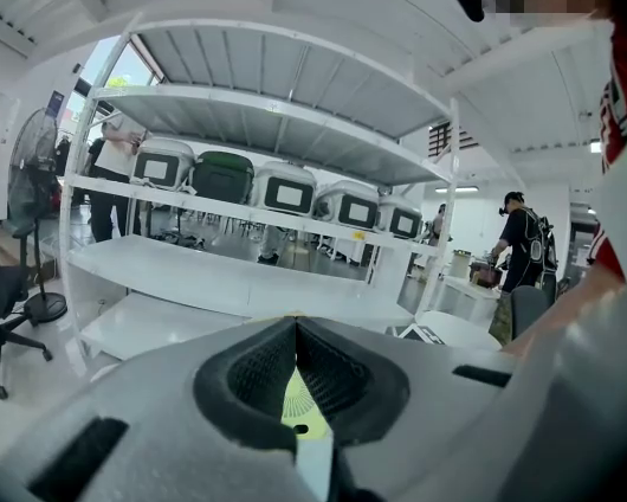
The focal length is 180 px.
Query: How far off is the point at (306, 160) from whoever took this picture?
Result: 117.2 cm
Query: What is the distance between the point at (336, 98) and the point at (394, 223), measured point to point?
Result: 89.4 cm
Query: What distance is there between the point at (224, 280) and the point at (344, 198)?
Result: 74.4 cm
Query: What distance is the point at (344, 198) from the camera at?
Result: 87.0 cm
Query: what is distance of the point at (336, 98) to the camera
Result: 94.1 cm
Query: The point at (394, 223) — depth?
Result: 96.4 cm
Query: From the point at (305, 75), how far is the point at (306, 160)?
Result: 56.1 cm
